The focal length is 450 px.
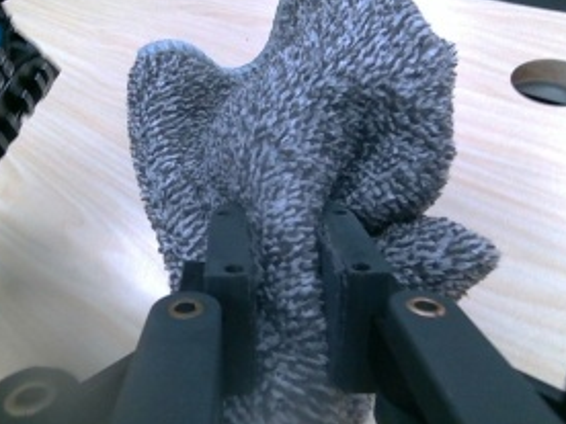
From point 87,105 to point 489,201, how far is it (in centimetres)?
29.7

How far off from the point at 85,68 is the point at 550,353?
1.280ft

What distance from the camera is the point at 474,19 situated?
362 mm

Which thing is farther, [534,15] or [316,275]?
[534,15]

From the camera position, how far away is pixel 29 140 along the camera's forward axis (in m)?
0.329

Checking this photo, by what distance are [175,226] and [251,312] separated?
0.130 feet

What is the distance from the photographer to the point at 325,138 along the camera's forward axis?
0.094 metres

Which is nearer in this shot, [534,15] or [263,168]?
[263,168]

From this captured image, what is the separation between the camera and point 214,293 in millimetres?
73

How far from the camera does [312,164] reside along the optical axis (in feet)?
0.306

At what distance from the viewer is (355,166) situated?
10.1 cm

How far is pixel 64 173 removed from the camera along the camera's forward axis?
302mm

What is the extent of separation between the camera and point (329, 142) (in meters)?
0.095

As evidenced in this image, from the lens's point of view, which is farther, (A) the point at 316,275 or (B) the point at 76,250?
(B) the point at 76,250

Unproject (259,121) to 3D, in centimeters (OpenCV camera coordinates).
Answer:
(-0.5, -2.0, 9.9)

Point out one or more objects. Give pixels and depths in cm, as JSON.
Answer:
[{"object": "bunched grey terry cloth", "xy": [318, 142], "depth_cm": 9.4}]

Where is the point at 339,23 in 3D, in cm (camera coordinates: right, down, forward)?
(1.2, -4.2, 10.0)

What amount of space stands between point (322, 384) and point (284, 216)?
0.033 meters
